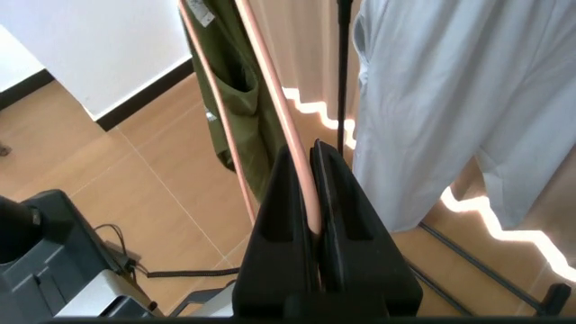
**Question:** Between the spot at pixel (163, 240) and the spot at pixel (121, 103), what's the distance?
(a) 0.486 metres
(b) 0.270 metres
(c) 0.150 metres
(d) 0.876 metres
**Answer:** (d)

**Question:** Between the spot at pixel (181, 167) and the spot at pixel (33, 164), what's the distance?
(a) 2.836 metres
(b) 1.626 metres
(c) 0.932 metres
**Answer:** (c)

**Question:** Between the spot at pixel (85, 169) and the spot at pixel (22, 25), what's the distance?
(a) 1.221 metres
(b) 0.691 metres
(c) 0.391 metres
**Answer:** (b)

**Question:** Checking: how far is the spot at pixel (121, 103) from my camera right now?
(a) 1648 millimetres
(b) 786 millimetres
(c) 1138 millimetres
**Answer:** (a)

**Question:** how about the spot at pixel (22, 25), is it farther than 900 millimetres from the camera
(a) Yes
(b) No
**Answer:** (a)

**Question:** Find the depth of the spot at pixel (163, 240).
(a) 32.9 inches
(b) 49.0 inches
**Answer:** (b)

